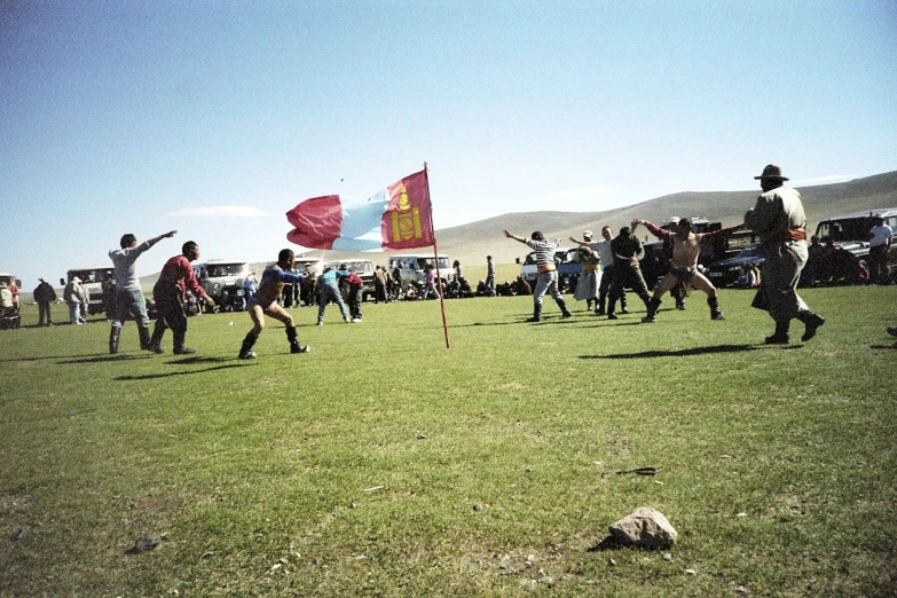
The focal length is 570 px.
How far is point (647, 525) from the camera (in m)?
2.52
